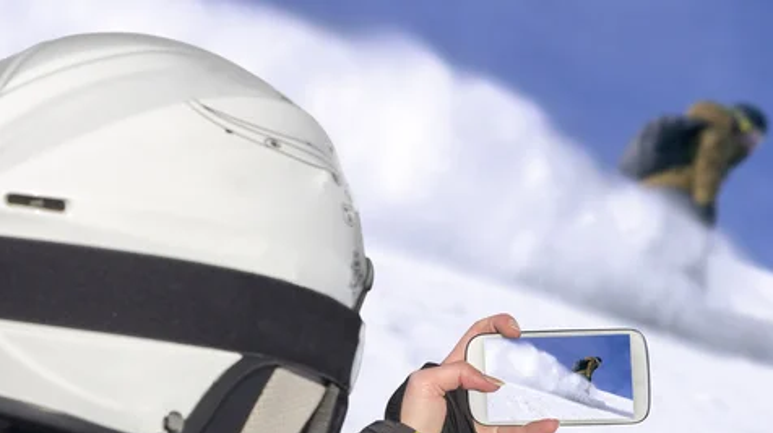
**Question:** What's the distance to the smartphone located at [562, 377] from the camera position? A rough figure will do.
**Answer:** 52 in

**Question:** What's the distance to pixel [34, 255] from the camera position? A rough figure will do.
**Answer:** 38 in

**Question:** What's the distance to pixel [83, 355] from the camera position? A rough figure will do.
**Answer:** 37 in

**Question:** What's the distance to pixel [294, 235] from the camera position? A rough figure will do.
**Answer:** 41 in

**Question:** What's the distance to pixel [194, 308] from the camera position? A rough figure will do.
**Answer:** 38 in

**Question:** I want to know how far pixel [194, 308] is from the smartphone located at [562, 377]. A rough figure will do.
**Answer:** 17 in

